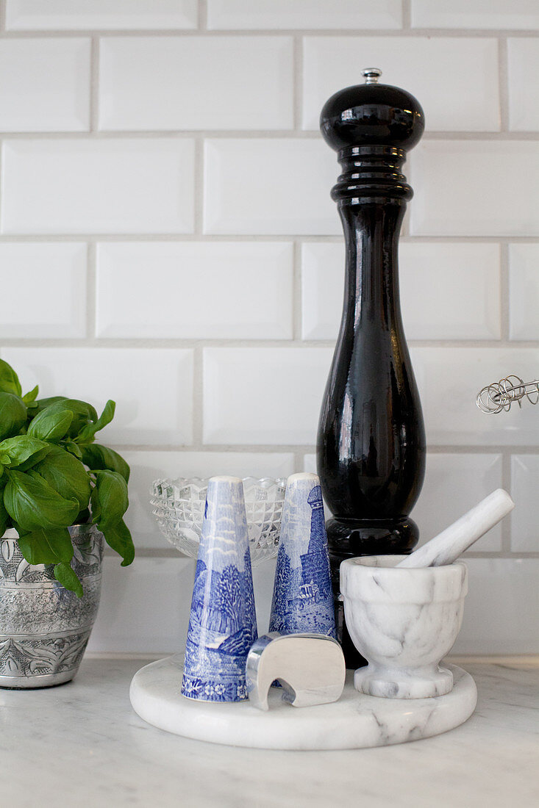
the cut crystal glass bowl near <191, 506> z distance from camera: 0.888 meters
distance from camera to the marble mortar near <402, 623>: 0.799 meters
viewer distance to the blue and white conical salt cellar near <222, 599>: 0.810 meters
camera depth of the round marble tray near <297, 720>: 0.771 meters
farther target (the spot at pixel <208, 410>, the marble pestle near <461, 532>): The spot at pixel <208, 410>
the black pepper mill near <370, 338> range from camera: 0.909 meters
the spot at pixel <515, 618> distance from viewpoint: 1.026 meters
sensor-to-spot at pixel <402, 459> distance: 0.896 meters
